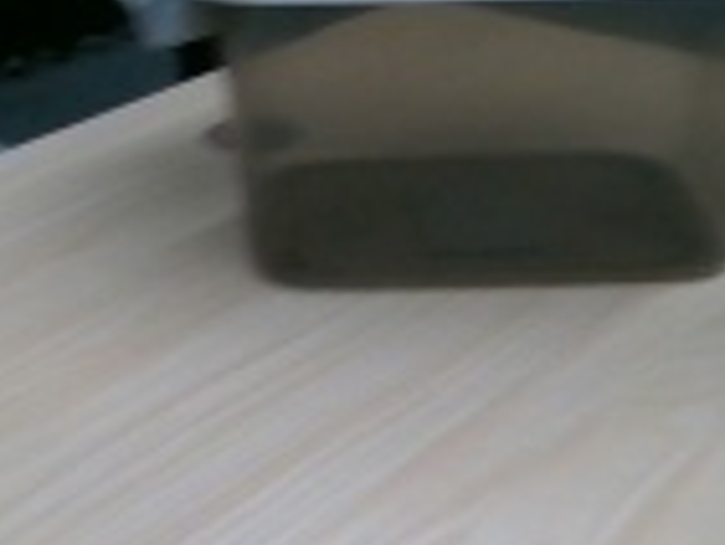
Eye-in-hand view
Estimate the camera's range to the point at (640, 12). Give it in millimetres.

Maybe 388 millimetres.

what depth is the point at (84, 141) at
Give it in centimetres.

Its depth is about 57.9 centimetres.

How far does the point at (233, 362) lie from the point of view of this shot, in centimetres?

Roughly 40.4 centimetres from the viewpoint.

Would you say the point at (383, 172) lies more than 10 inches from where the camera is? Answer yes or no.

yes

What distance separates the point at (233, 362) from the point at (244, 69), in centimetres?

Looks like 10.4 centimetres.

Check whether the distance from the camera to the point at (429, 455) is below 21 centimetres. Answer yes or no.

no

